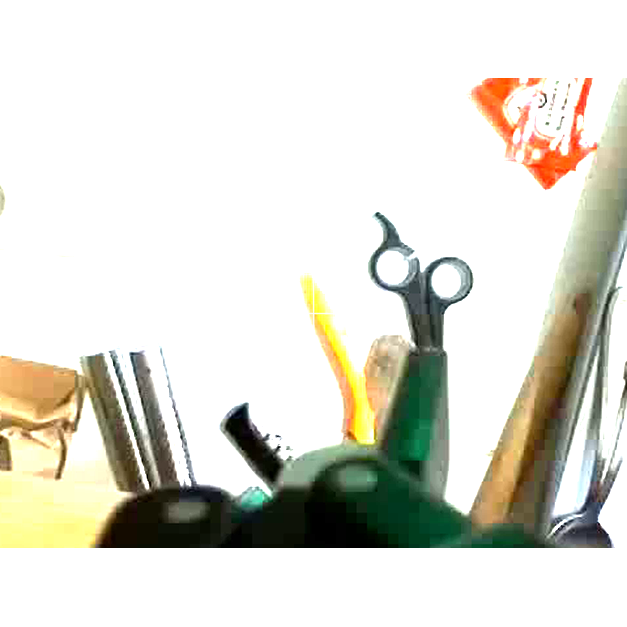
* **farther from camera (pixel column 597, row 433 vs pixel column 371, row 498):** Pixel column 597, row 433
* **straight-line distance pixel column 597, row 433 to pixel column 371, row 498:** 0.49 m
